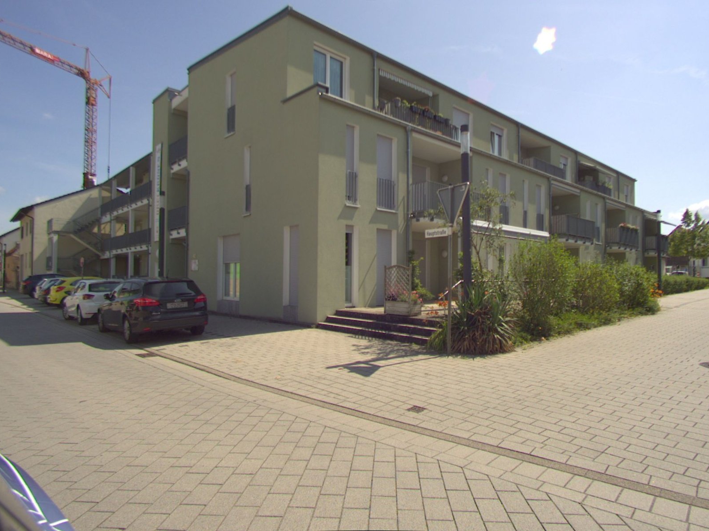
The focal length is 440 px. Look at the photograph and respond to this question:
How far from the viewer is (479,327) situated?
814 cm

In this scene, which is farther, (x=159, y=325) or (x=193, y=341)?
(x=193, y=341)

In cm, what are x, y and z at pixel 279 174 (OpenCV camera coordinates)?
(-229, -270, 1362)

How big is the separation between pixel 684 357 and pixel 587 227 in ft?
53.1

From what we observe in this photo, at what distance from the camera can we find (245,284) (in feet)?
49.5

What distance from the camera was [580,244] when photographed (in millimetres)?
21993

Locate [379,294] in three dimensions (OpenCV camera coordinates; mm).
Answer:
(782, 900, 13785)

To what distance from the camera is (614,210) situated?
28.8 metres

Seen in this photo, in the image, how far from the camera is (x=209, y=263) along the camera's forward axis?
1733cm

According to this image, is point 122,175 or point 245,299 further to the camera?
point 122,175

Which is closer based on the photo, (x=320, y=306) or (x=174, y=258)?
(x=320, y=306)

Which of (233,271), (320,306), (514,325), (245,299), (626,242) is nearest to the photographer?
(514,325)

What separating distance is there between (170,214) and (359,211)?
38.1 ft

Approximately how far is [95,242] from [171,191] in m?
24.7

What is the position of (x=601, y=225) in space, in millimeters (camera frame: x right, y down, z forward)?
(14639, -2276, 25628)

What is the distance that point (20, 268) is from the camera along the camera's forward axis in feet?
154

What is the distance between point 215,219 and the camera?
17.1 metres

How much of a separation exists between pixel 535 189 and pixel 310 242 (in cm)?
1288

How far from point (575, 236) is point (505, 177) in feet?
18.5

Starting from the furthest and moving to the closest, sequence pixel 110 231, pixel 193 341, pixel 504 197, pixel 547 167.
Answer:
pixel 110 231
pixel 547 167
pixel 193 341
pixel 504 197

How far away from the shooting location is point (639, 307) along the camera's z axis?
14.7 metres

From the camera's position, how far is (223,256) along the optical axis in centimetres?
1696

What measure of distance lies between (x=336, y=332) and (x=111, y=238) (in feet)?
106
